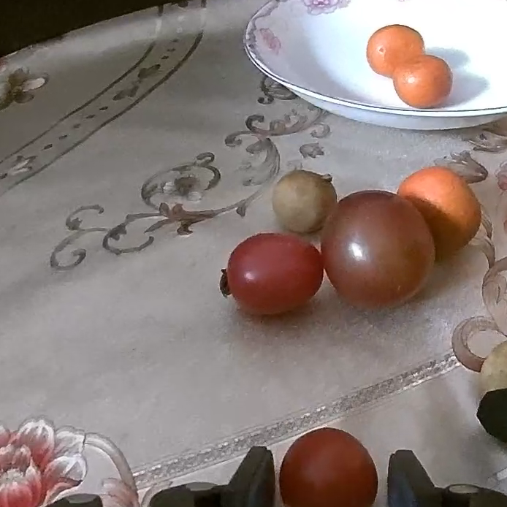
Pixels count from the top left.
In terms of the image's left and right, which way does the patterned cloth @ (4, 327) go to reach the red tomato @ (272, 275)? Right
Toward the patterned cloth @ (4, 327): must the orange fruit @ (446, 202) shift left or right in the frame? Left
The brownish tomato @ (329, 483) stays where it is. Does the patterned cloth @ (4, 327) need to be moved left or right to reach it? Right
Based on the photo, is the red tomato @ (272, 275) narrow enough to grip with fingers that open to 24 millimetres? No
